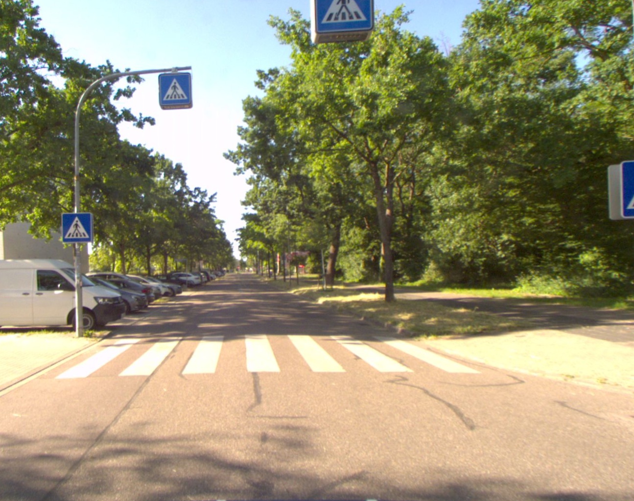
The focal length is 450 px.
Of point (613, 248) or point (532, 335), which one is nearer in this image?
point (532, 335)

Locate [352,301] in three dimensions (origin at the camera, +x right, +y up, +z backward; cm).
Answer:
(135, -235, -2105)

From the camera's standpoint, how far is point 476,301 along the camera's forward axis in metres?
19.4

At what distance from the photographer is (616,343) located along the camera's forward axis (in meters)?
10.2

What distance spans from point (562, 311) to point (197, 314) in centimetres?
1205

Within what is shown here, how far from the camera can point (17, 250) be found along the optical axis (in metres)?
38.6

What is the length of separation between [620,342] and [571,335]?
0.85 m

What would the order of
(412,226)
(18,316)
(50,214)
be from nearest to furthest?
(18,316) < (50,214) < (412,226)

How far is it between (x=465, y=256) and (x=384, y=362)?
69.7 feet

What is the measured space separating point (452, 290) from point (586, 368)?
17.1m

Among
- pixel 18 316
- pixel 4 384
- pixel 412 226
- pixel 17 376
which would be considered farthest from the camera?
pixel 412 226

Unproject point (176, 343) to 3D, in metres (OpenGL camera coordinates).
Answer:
(-3.43, -2.21, -10.13)

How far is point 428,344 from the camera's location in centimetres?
1076

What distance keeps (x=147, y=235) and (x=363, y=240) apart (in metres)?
23.4

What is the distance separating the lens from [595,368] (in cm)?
830

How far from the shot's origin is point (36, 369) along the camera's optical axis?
7.18 m

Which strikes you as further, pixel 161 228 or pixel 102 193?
pixel 161 228

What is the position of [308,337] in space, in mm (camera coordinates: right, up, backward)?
(-316, -2185, -11373)

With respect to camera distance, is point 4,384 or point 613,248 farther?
point 613,248

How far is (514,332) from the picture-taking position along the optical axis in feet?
37.7

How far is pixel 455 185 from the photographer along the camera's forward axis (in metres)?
21.6

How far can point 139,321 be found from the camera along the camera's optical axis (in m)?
14.7

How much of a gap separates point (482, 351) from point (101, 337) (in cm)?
876
